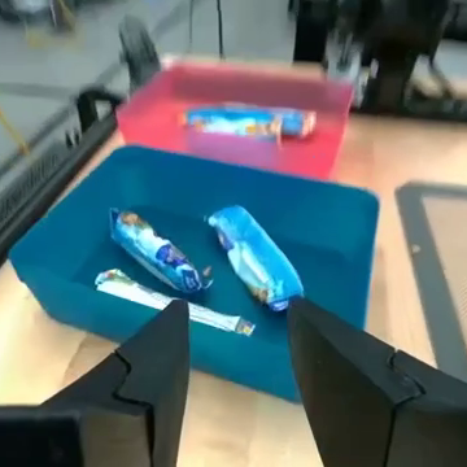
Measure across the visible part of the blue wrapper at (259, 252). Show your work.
True size ≈ 4.2 cm
Edge pixels: (235, 271), (273, 242)
Size in the image = √((273 - 235)² + (271 - 242)²) = 48 px
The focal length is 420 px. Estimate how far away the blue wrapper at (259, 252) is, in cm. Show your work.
Depth = focal length · true size / size in the image = 420 · 4.2 / 48 = 36.8 cm
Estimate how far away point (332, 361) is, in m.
0.078
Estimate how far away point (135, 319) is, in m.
0.292
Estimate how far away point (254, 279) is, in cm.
35.5
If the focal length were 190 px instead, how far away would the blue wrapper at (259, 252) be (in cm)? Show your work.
Depth = focal length · true size / size in the image = 190 · 4.2 / 48 = 16.6 cm
